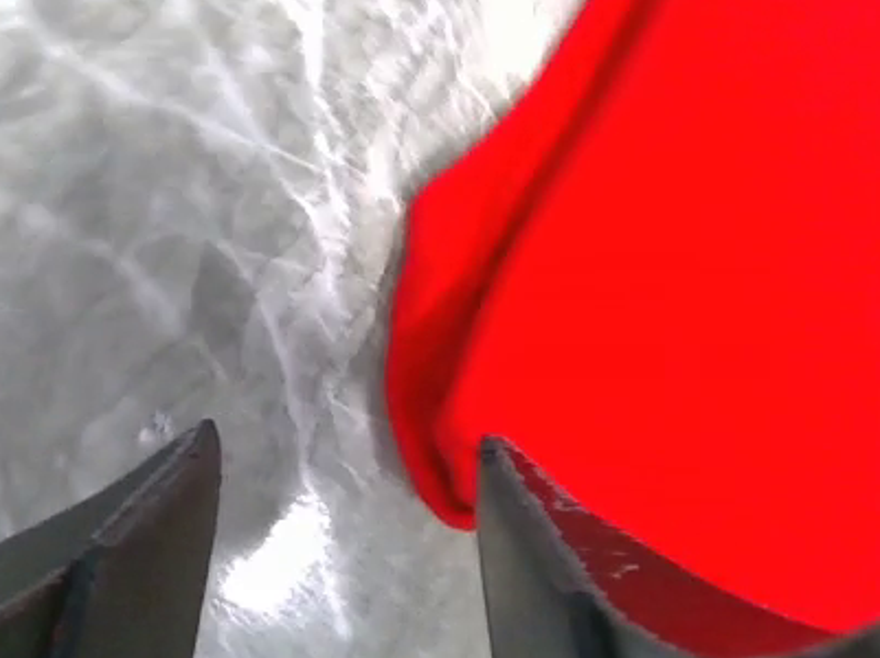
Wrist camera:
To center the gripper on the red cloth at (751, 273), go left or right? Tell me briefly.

The answer is right.

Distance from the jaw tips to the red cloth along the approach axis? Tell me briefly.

8.3 cm ahead.

